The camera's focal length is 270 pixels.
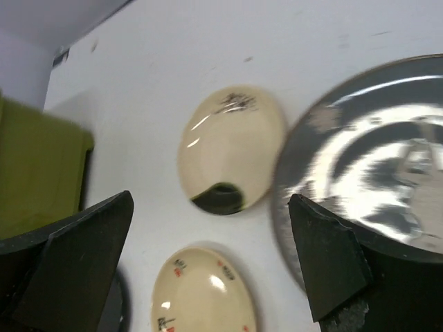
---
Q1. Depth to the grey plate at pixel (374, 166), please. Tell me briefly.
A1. Roughly 8.9 inches.

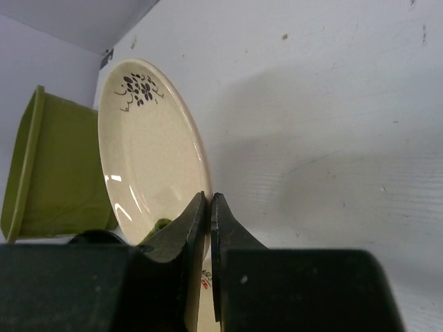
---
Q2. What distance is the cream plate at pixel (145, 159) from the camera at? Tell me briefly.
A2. It's 8.4 inches away.

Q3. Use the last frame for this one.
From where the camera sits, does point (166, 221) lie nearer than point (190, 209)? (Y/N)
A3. N

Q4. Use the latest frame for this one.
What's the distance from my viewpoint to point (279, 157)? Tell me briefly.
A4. I'd estimate 10.1 inches.

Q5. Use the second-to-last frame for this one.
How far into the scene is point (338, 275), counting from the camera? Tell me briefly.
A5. It's 3.6 inches away.

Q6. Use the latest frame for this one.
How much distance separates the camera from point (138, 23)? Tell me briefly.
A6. Its depth is about 25.1 inches.

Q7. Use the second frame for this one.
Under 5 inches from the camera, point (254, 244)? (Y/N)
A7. Y

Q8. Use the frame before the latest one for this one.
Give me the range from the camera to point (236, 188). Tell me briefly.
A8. Close to 12.1 inches.

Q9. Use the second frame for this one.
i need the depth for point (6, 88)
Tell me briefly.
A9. About 28.0 inches from the camera.

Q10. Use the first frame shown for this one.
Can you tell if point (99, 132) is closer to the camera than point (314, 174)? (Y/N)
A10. N

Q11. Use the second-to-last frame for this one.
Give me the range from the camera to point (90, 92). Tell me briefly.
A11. Somewhere near 23.7 inches.

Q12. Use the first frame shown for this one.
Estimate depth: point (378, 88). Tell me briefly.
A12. About 8.7 inches.

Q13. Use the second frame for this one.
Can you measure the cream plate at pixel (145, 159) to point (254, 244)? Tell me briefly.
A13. Estimated: 6.0 inches.

